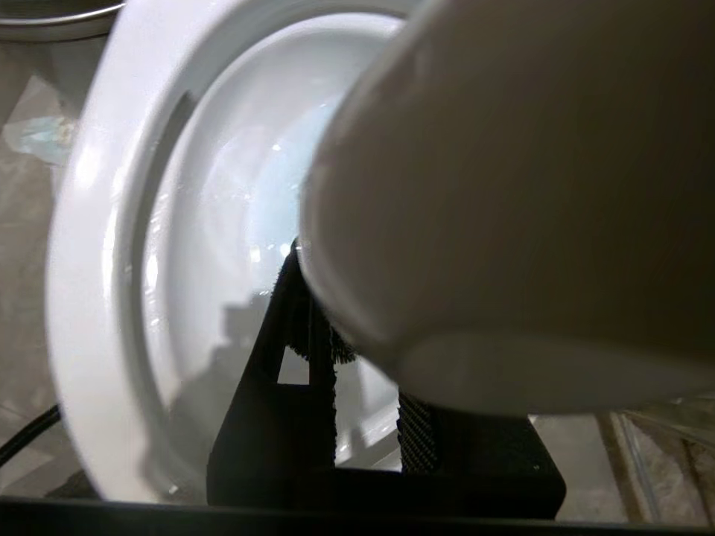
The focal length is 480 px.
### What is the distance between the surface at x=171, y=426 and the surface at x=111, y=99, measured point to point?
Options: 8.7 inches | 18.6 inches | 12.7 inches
8.7 inches

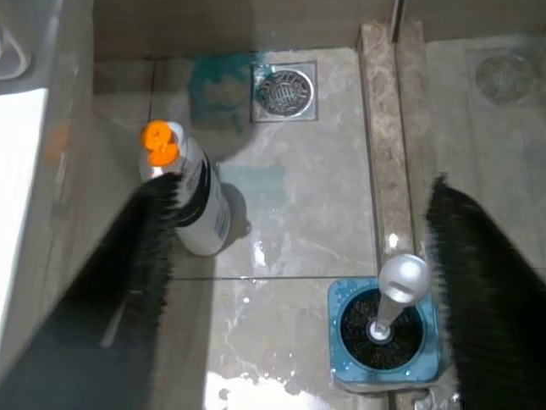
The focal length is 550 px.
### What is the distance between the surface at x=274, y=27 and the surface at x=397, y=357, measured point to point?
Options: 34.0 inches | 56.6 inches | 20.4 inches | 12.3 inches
20.4 inches

